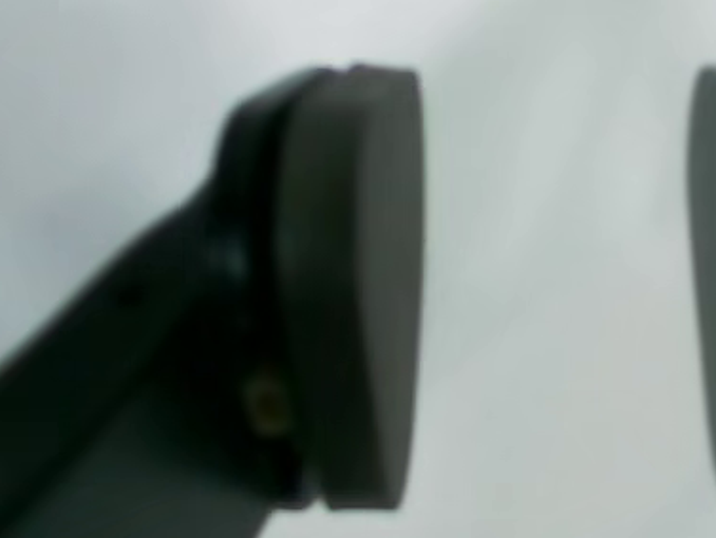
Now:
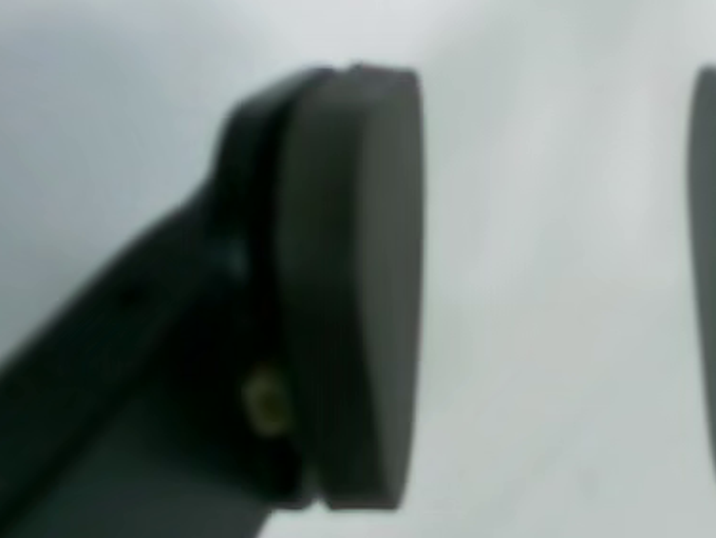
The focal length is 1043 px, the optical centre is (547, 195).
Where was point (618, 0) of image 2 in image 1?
[613, 199]
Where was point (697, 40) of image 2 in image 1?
hidden
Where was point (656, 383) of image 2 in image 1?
out of view
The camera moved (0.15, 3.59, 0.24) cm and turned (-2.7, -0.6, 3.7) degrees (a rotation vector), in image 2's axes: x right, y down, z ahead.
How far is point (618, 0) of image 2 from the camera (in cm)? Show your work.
Same point in image 1: (613, 199)
Lens distortion: small
With the camera's turn undone = (613, 199) rotated by (2.7, 0.6, -3.7) degrees = (623, 145)
Shift in y = 145 - 0 = 145 px
Pixels from centre = 145 - 195 = -50 px
Depth = (focal length * move down - pixels from centre * move ahead) / shift = (1043 * 3.59 - (-50) * 0.24) / 145 = (3744.37 - (-12)) / 145 = 3756.37 / 145 = 25.9 cm
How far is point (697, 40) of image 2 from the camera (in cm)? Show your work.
Same point in image 1: hidden, so can't triangulate
Depth by eye: about 26.0 cm
